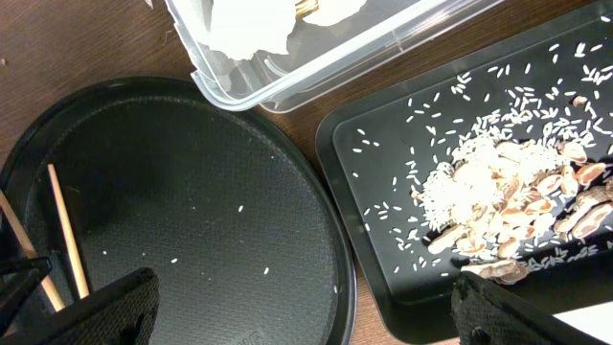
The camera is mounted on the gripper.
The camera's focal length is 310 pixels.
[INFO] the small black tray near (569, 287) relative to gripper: Right: 199 mm; down: 104 mm; forward: 104 mm.
